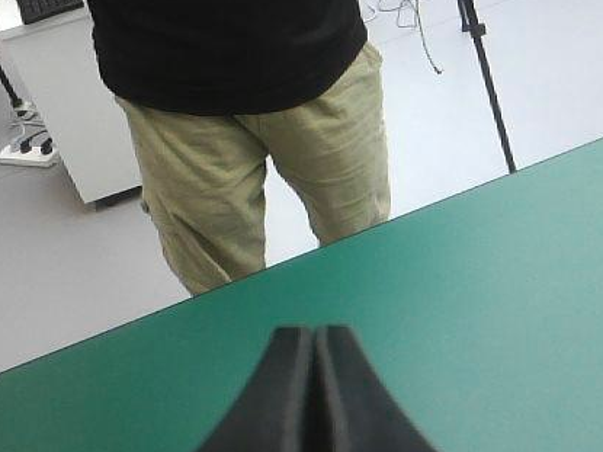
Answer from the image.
[INFO] the spot at (140,298) observed depth (feet): 6
[INFO] camera range to the spot at (558,53) (feet): 7
[INFO] extra camera distance the spot at (401,166) compared to the spot at (192,55) (feet): 4
